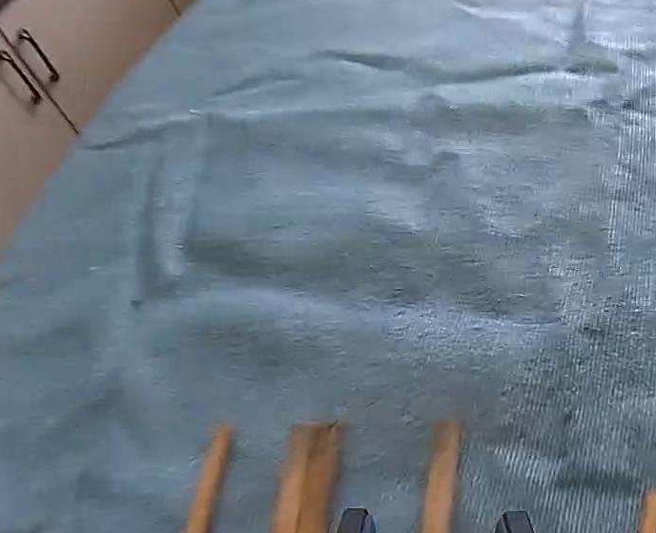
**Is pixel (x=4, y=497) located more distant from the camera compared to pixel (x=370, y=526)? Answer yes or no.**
yes

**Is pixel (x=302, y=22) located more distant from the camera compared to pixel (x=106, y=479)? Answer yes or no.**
yes

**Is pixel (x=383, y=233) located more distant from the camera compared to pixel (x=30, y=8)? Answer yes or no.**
no

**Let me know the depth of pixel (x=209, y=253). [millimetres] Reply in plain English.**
It's roughly 230 mm from the lens.

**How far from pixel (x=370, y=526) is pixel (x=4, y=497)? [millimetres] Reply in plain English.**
Just about 171 mm.

